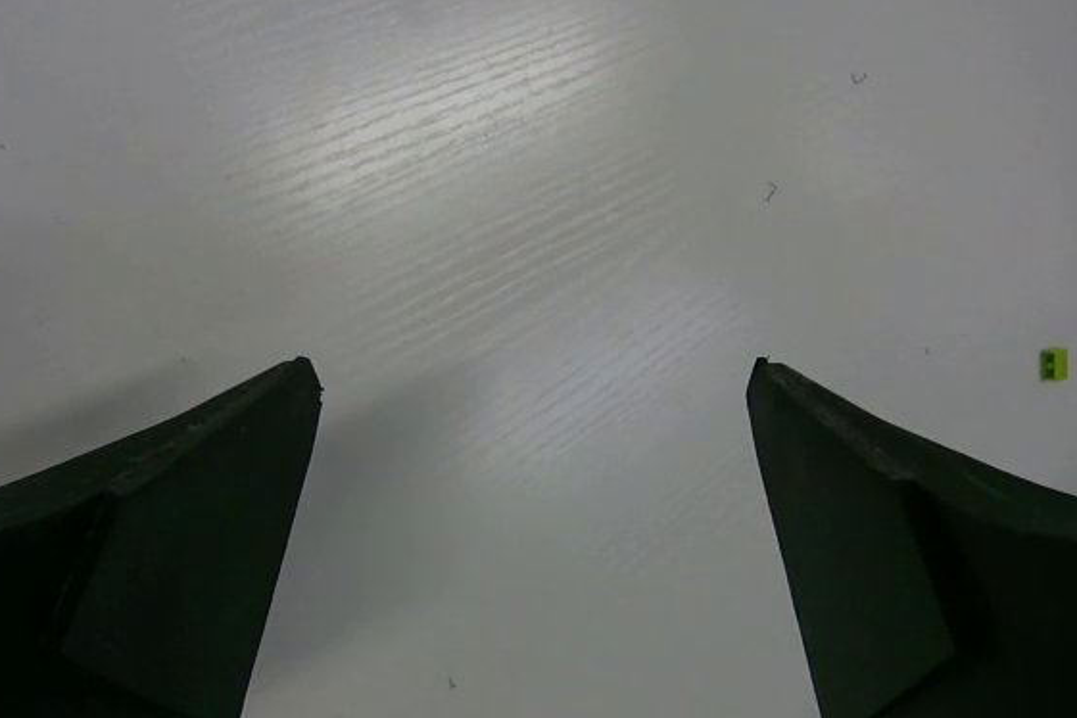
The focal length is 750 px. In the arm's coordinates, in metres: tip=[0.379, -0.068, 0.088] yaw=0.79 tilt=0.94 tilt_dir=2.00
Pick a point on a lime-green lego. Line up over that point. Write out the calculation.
Lime-green lego: at (1053, 359)
Where the gripper would land: (419, 349)
Offset right in the picture: about 0.325 m
Offset up in the picture: about -0.021 m
Picture right, in the arm's axes = (cos(yaw), sin(yaw)) = (cos(0.79), sin(0.79)) = (0.704, 0.710)
Picture up, in the arm's axes = (-sin(yaw), cos(yaw)) = (-0.710, 0.704)
Move = offset right * picture right + offset up * picture up = 0.325 * (0.704, 0.710) + (-0.021) * (-0.710, 0.704) = (0.244, 0.216) m
Goal = tip + move = (0.379, -0.068) + (0.244, 0.216) = (0.623, 0.148) m
Distance to move = sqrt(0.244^2 + 0.216^2) = 0.326 m
Lined up to begin with (within 0.02 m)? 0.326 >= 0.02, so no
